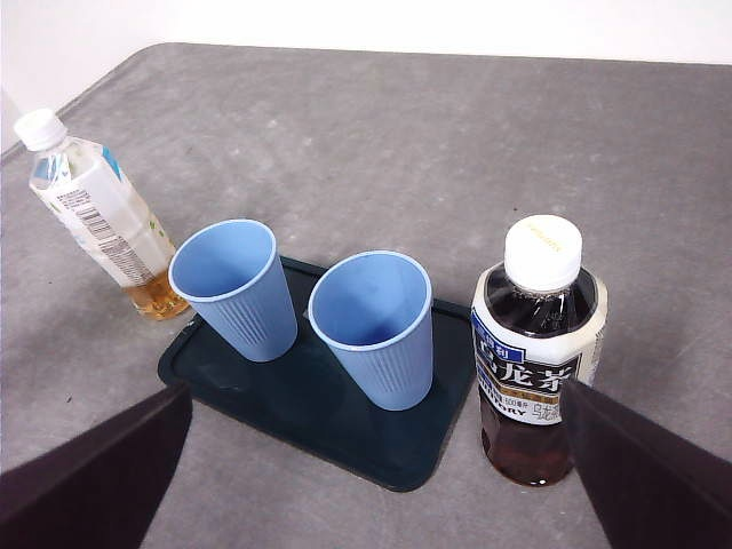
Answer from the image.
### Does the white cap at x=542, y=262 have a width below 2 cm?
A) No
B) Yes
A)

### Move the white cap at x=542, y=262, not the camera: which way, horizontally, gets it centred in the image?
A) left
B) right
A)

